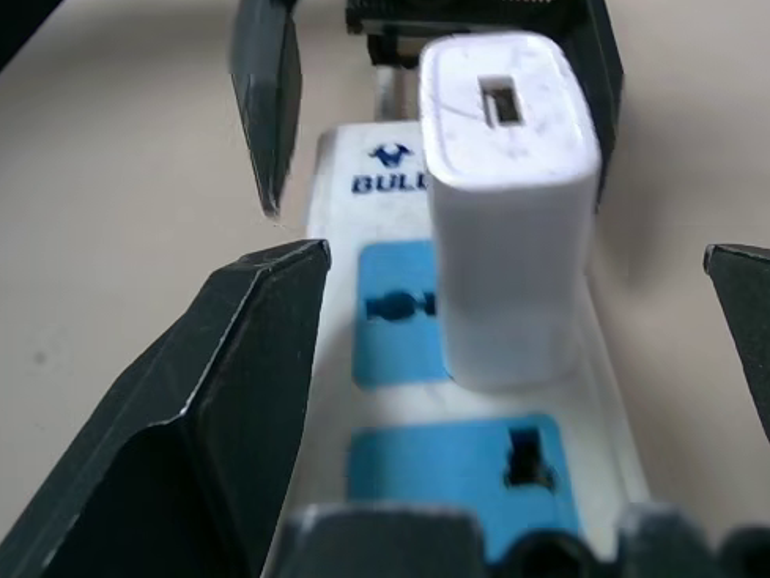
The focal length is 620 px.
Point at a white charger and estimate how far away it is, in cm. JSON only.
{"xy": [510, 144], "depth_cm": 8.4}
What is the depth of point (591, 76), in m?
0.166
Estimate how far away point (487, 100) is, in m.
0.093
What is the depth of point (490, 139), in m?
0.085
